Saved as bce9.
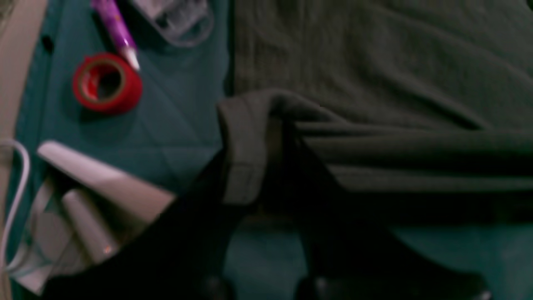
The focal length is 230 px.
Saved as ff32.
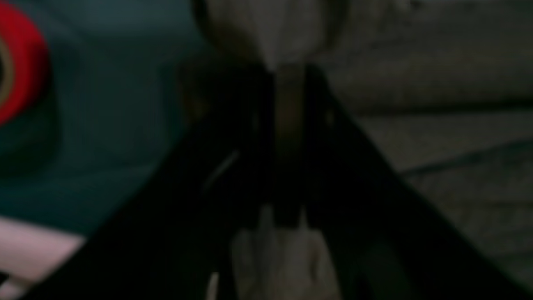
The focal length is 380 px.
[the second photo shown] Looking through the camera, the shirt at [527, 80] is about 6 inches away.
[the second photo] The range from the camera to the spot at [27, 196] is 6 inches.
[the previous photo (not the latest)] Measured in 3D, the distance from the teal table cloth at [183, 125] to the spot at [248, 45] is 3 inches.
